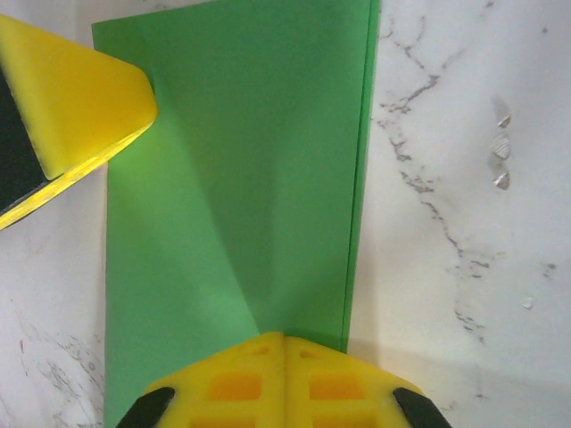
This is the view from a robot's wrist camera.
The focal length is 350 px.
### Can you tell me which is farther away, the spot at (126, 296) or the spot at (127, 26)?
the spot at (126, 296)

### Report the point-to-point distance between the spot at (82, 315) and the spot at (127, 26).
10 centimeters

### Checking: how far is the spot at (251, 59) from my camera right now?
7 centimeters

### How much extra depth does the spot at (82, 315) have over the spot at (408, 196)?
7 centimeters

